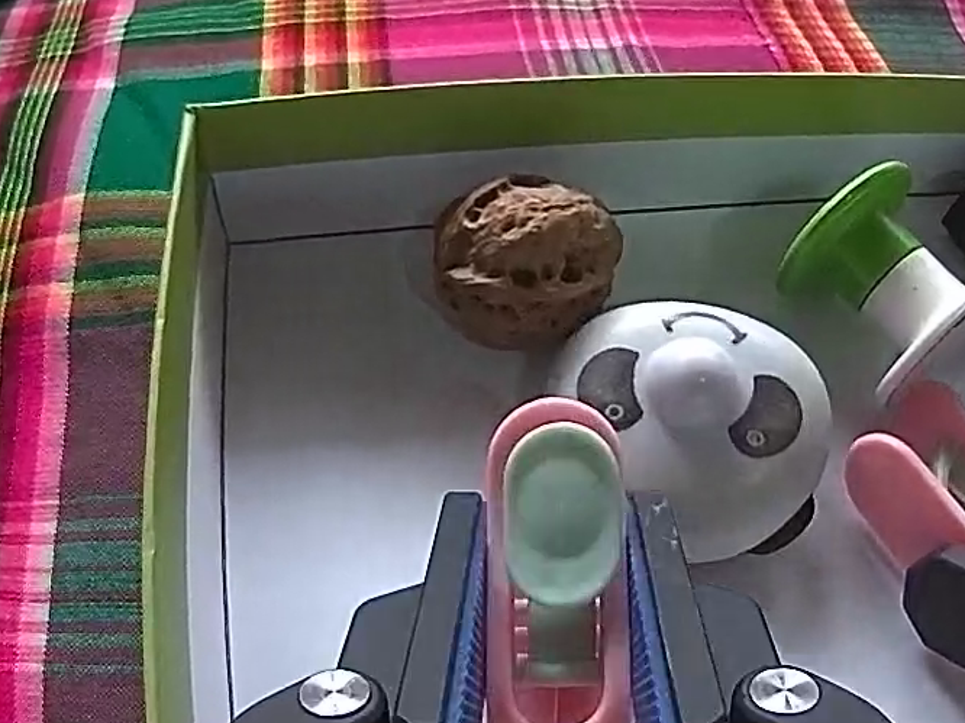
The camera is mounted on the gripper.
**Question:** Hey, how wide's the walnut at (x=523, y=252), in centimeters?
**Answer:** 3.0

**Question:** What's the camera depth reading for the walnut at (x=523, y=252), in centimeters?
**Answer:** 13.7

